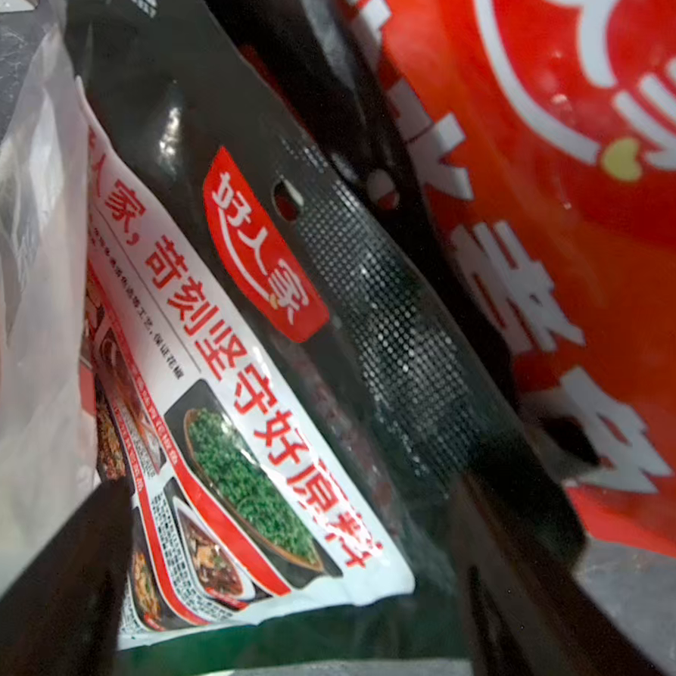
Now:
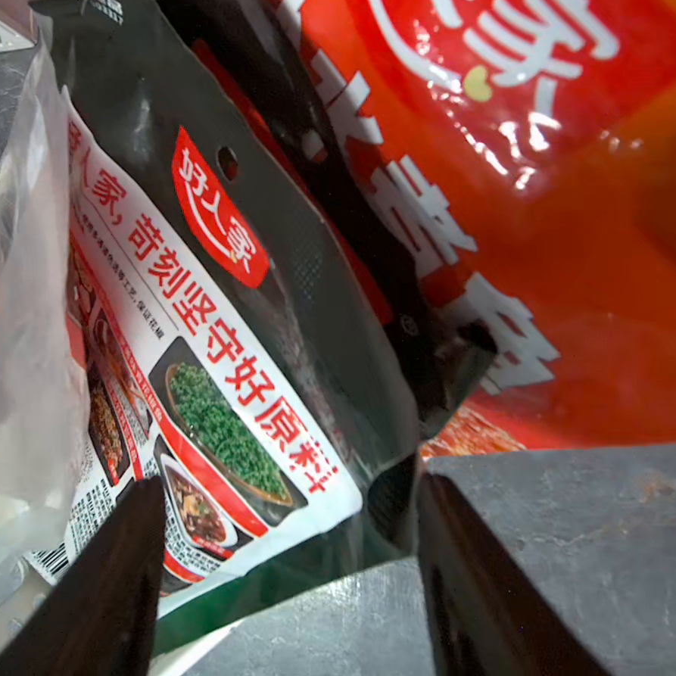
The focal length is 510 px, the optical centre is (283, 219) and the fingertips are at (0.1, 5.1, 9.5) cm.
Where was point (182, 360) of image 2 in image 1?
[203, 406]
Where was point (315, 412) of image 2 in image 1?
[358, 482]
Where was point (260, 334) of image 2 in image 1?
[297, 389]
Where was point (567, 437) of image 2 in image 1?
[657, 545]
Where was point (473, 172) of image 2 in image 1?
[594, 257]
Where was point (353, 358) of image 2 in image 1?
[413, 432]
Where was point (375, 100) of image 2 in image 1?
[470, 150]
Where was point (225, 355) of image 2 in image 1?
[256, 406]
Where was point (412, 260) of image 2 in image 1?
[499, 337]
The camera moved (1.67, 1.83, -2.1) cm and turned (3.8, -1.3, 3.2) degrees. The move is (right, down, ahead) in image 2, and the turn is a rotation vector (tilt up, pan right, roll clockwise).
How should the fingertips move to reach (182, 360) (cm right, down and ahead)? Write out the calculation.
Same point in image 1: (203, 406)
Lens distortion: small
Without the rotation = (203, 406) rotated by (-3.8, 1.3, -3.2) degrees = (225, 449)
Parallax in y = 449 - 360 = 89 px
Pixels from centre = 449 - 219 = 230 px
Depth = (focal length * move down - pixels from centre * move ahead) / parallax = (510 * 1.83 - 230 * (-2.1)) / 89 = (933.3 - (-483)) / 89 = 1416.3 / 89 = 15.9 cm
Right of the camera ~ -3.2 cm
Down from the camera ~ 4.1 cm
From the fingertips = (right, down, depth) - fingertips = (-3.2, 4.1, 15.9) - (0.1, 5.1, 9.5) = (-3.3, -1.0, 6.4) cm
Is that point where the fingertips would close? no
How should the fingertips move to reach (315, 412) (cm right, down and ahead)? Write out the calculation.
Same point in image 1: (358, 482)
Lens distortion: small
Without the rotation = (358, 482) rotated by (-3.8, 1.3, -3.2) degrees = (389, 522)
Parallax in y = 522 - 412 = 110 px
Pixels from centre = 522 - 219 = 303 px
Depth = (focal length * move down - pixels from centre * move ahead) / parallax = (510 * 1.83 - 303 * (-2.1)) / 110 = (933.3 - (-636.3)) / 110 = 1569.6 / 110 = 14.3 cm
Right of the camera ~ 0.9 cm
Down from the camera ~ 5.1 cm
From the fingertips = (right, down, depth) - fingertips = (0.9, 5.1, 14.3) - (0.1, 5.1, 9.5) = (0.8, 0.0, 4.8) cm
Is that point where the fingertips would close? no
